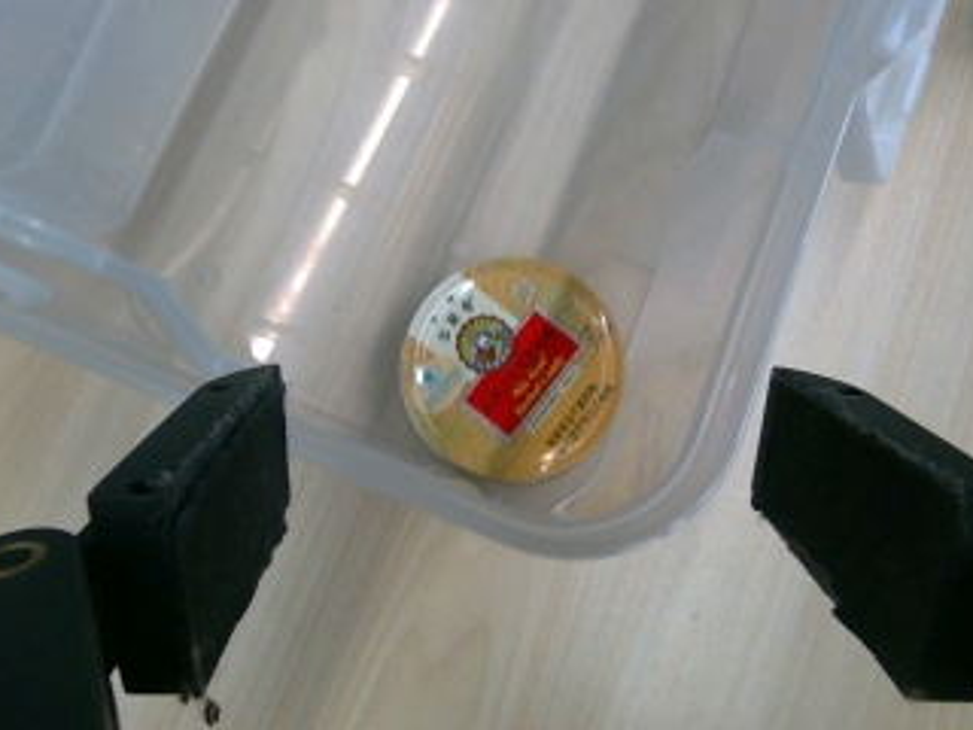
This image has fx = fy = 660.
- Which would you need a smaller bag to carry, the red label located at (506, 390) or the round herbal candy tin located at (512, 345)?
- the red label
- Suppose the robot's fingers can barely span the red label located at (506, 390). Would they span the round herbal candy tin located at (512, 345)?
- no
